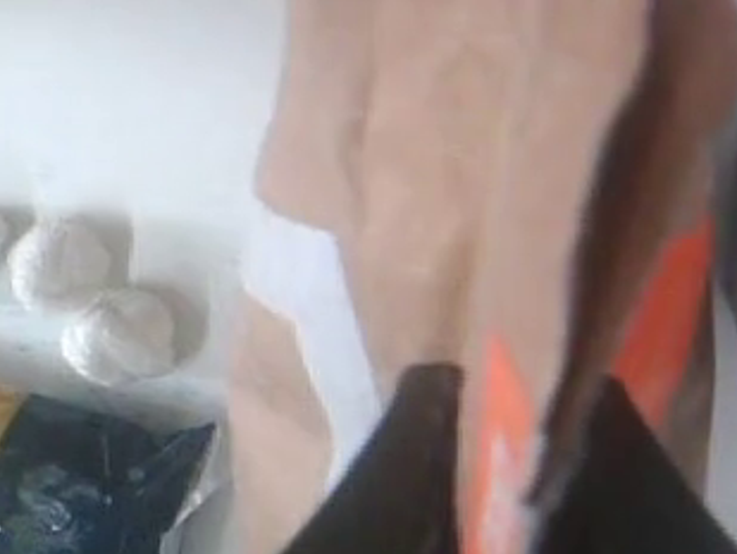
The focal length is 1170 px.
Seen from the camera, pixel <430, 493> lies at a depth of 94 millimetres.
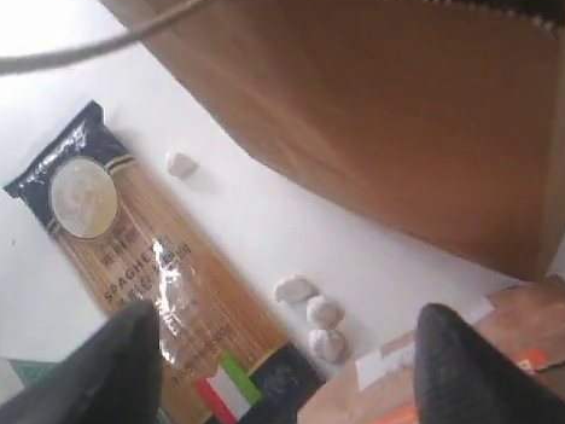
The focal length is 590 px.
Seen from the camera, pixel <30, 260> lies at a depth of 480 millimetres.
